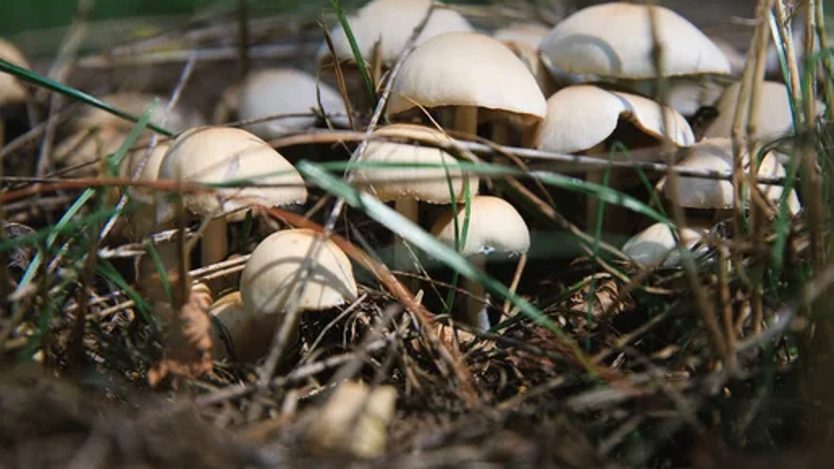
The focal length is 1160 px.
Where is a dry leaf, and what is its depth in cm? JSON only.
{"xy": [188, 342], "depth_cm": 20.5}
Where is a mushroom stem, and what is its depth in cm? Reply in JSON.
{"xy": [597, 180], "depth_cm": 27.1}
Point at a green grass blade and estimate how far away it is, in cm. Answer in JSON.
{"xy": [86, 194], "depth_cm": 22.7}
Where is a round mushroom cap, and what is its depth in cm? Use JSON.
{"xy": [631, 44], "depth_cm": 24.8}
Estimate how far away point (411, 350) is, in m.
0.220
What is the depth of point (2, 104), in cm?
30.0
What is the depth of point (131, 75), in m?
0.345
